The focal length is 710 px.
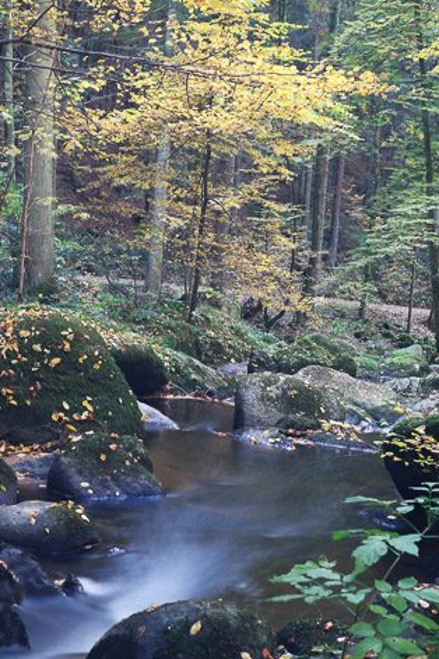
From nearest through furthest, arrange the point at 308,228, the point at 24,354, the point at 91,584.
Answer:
1. the point at 91,584
2. the point at 24,354
3. the point at 308,228

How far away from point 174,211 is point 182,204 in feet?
2.62

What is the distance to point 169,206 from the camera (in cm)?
1586

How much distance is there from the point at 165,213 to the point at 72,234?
862 cm

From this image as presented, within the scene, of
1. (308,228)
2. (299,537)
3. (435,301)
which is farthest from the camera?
(308,228)

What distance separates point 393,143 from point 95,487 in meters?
17.2

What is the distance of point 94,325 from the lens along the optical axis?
11.4 meters

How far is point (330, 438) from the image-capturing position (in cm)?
1156

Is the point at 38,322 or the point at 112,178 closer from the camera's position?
the point at 38,322

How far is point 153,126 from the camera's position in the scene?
1438 cm

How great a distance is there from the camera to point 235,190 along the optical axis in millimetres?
16509

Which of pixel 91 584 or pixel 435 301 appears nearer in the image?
pixel 91 584

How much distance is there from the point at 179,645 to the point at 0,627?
1551mm

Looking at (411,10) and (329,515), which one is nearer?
(329,515)

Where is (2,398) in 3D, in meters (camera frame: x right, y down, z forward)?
(-2.71, 0.86, 8.68)

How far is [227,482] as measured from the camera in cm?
938

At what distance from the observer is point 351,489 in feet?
30.7

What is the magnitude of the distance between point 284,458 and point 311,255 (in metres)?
10.1

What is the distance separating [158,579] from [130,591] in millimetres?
347

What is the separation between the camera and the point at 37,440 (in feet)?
28.9

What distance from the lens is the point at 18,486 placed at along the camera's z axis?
25.0 feet

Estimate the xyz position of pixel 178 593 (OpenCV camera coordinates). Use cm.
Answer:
(-37, 239, 624)

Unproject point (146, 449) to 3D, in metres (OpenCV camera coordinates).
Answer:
(-0.96, 1.56, 9.08)
